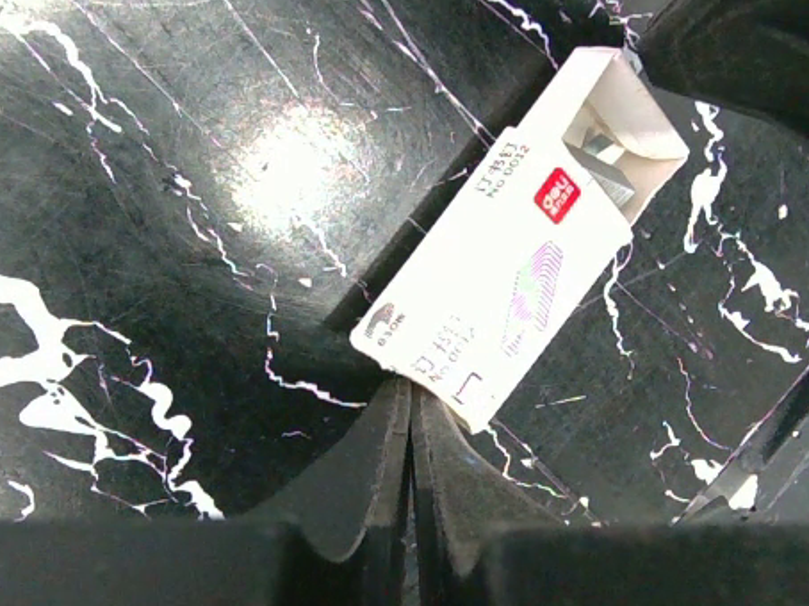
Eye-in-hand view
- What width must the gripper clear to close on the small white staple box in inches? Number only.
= 1.3
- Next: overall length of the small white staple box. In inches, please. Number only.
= 2.8
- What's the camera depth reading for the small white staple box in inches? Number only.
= 5.1
